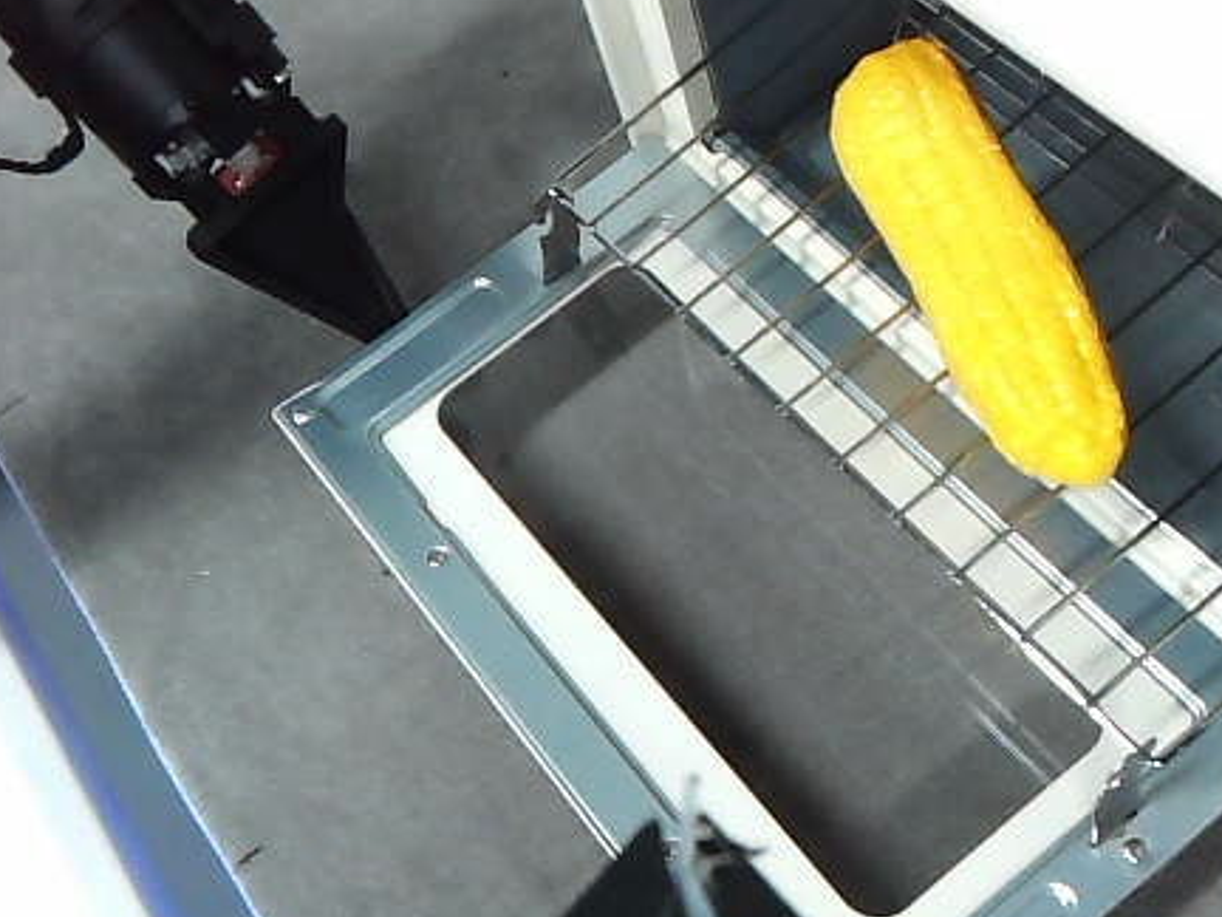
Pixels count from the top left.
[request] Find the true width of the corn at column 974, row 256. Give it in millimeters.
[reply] 40 mm
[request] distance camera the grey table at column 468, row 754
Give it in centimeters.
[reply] 41.5 cm
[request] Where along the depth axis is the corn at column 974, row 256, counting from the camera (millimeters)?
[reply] 343 mm
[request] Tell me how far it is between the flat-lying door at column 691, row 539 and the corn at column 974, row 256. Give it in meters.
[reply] 0.136 m
